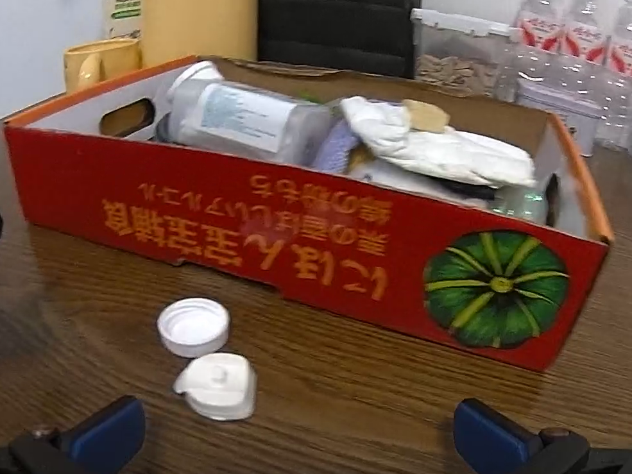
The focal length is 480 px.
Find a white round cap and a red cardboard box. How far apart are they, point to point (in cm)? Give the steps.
White round cap: at (193, 326), depth ≈ 19.8 cm
Red cardboard box: at (299, 229), depth ≈ 19.9 cm
Difference in the image plane ≈ 6.1 cm
Depth difference = 19.9 - 19.8 = 0.1 cm
Straight-line distance = √(difference in the image plane² + depth difference²) = √(6.1² + 0.1²) = 6.1 cm
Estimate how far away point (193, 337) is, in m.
0.194
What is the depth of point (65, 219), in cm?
26.0
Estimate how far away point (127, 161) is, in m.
0.213
